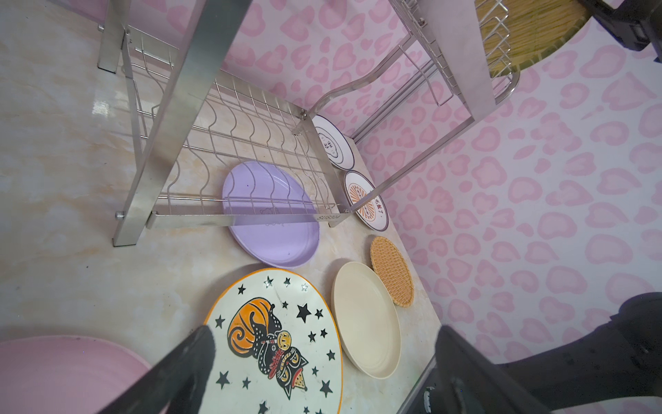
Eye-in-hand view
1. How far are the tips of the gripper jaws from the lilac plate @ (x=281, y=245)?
32.3 cm
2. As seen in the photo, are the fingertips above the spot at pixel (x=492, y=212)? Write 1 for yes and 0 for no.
0
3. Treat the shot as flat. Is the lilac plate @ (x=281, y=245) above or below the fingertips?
above
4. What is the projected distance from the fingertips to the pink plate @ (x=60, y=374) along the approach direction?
5.3 cm
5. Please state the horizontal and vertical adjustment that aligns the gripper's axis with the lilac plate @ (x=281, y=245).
left: 6.8 cm / down: 15.2 cm
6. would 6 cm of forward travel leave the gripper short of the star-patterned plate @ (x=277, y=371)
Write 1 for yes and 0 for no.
1
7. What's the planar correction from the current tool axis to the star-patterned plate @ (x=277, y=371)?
left: 5.6 cm / down: 22.4 cm
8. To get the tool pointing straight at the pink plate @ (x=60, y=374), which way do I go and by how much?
left: 21.4 cm / down: 11.3 cm
